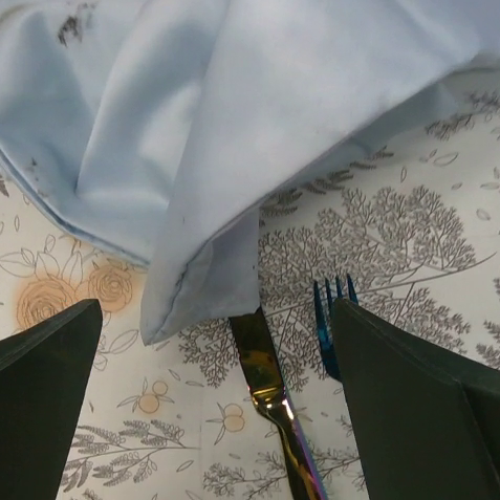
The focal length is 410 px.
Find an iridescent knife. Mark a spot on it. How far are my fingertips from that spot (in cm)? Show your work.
Where the fingertips would meet: at (214, 309), depth: about 14.9 cm
Iridescent knife: at (252, 334), depth: about 21.4 cm
Ahead = object depth - fingertip depth = 21.4 - 14.9 = 6.5 cm
Right of the fingertips: about 1.9 cm
Down from the fingertips: about 2.2 cm
Total distance = sqrt(ahead^2 + right^2 + down^2) = sqrt(6.5^2 + 1.9^2 + 2.2^2) = 7.1 cm
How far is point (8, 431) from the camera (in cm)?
8.5
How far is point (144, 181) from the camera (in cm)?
20.7
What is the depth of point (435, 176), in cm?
20.0
